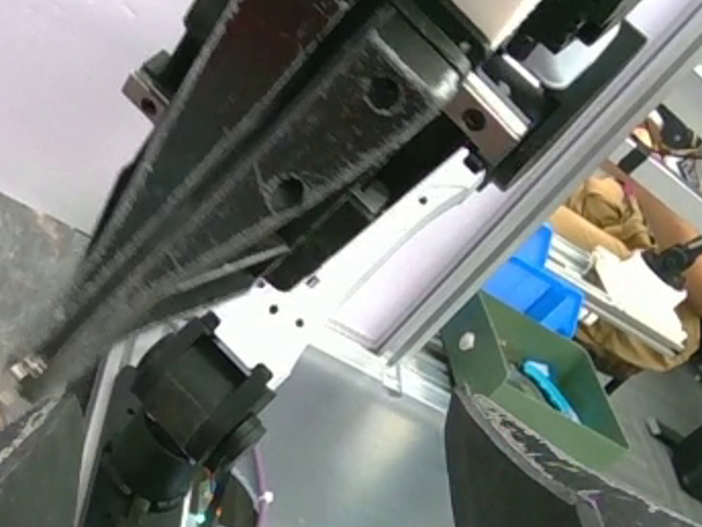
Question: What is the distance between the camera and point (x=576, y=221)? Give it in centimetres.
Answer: About 157.3 cm.

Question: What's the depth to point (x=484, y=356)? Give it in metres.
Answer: About 0.976 m.

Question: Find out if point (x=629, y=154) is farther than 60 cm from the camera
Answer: Yes.

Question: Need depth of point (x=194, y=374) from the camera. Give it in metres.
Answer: About 0.535 m.

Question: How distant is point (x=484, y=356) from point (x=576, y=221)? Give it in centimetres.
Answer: About 66.7 cm.

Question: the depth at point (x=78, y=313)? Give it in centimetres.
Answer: About 20.4 cm.

